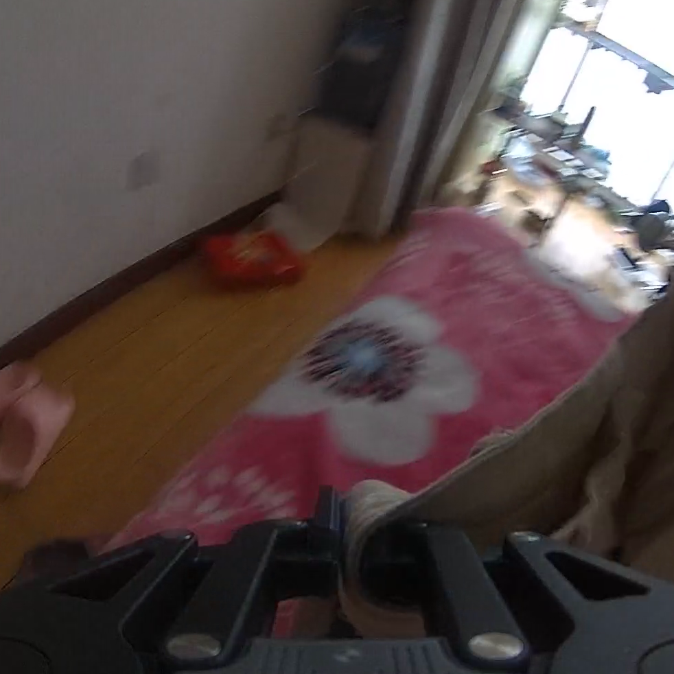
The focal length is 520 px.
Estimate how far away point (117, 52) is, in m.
0.752
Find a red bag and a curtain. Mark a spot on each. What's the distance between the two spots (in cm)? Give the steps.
Red bag: pixel (251, 259), depth ≈ 131.1 cm
Curtain: pixel (430, 66), depth ≈ 129.0 cm
Offset across the image ≈ 77.7 cm
Depth offset = 131.1 − 129.0 = 2.1 cm
Straight-line distance = √(offset across the image² + depth offset²) = √(77.7² + 2.1²) = 77.7 cm
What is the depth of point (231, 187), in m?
1.341
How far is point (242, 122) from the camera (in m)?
1.202
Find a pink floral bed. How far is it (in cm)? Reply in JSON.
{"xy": [383, 381], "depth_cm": 44.7}
